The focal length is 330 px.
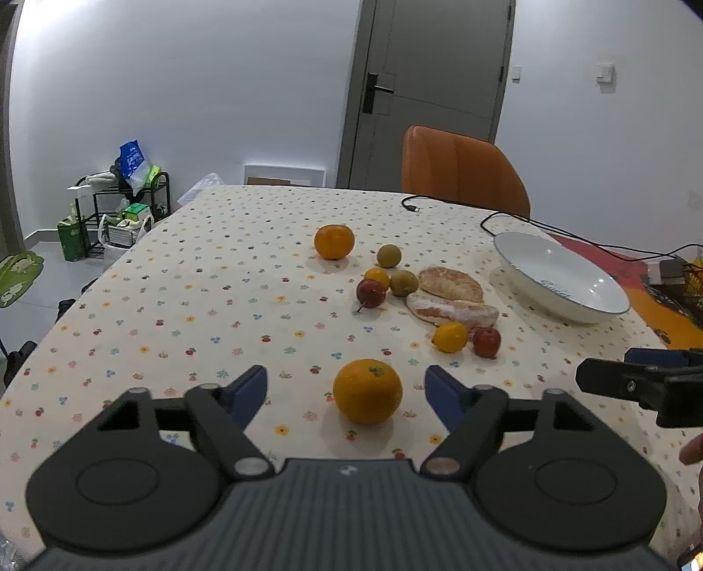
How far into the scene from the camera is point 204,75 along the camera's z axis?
4.496 feet

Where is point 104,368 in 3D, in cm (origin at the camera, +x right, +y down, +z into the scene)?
(-17.0, 5.3, 17.7)

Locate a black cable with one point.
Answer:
(500, 212)

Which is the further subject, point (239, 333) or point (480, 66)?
point (480, 66)

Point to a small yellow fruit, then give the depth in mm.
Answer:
(449, 337), 242 mm

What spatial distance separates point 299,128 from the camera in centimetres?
160.8

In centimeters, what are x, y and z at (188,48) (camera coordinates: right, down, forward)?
(-88.1, -135.0, 126.5)

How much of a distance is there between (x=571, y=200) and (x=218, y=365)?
1410mm

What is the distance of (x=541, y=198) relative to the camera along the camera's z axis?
1291 millimetres

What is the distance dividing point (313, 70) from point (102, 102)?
133.5 centimetres

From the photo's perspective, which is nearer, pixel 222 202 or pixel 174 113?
pixel 222 202

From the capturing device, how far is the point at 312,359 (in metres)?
0.224

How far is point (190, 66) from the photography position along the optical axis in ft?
4.344

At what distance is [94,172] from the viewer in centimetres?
153.9

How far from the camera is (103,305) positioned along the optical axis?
0.760 ft

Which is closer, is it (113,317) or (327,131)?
(113,317)

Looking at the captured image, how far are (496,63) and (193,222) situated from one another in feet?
6.355

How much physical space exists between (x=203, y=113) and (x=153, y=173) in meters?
0.438

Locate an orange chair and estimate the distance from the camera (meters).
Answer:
[462, 169], 0.820 meters

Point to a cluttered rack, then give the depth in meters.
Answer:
[119, 207], 1.526 meters

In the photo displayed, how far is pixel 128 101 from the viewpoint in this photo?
4.453 feet
